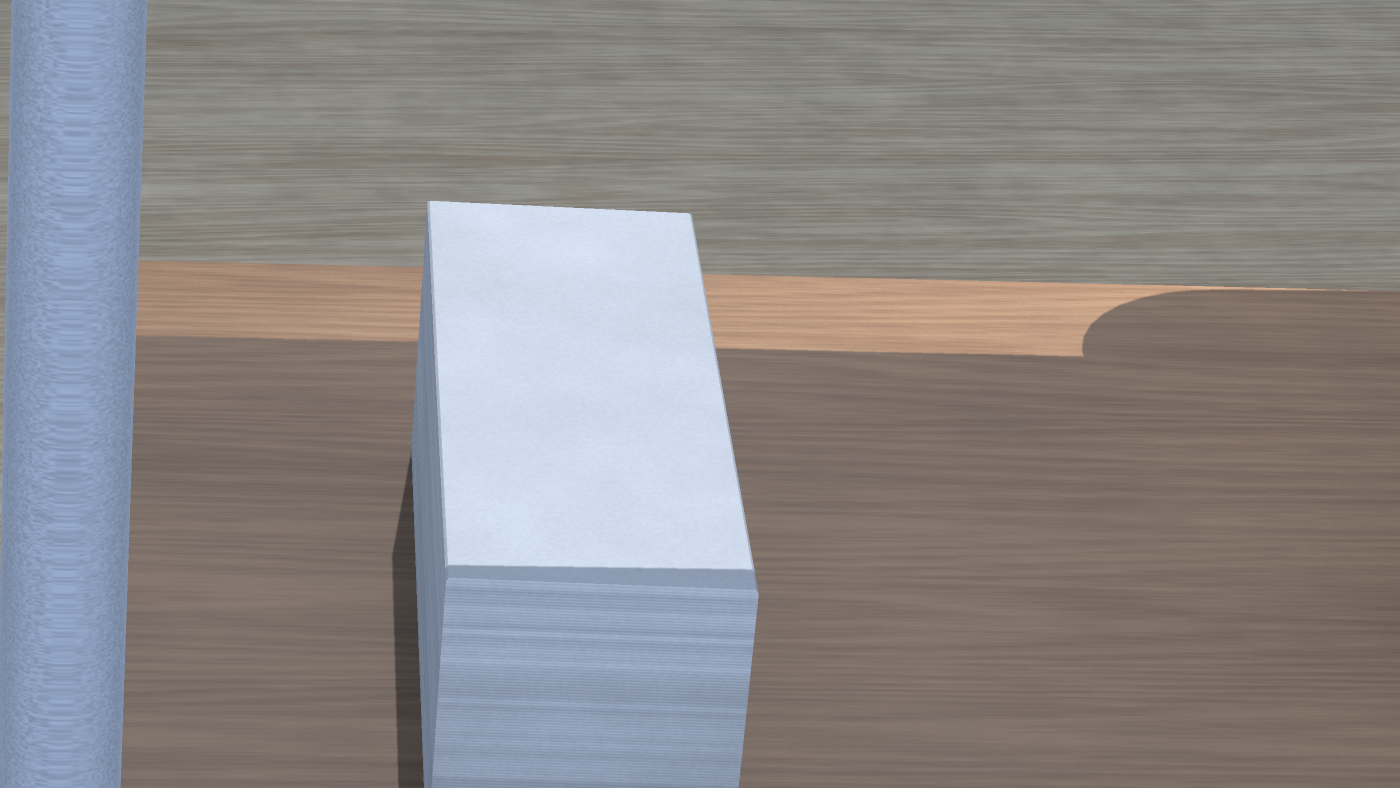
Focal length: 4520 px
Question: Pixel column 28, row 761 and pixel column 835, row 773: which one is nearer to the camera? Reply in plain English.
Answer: Depth-wise, of pixel column 28, row 761 and pixel column 835, row 773, the nearer is pixel column 28, row 761.

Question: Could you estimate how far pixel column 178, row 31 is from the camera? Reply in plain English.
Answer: The range from the camera to pixel column 178, row 31 is 4222 millimetres.

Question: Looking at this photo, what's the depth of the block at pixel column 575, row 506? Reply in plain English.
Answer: The camera is separated from the block at pixel column 575, row 506 by 683 millimetres.

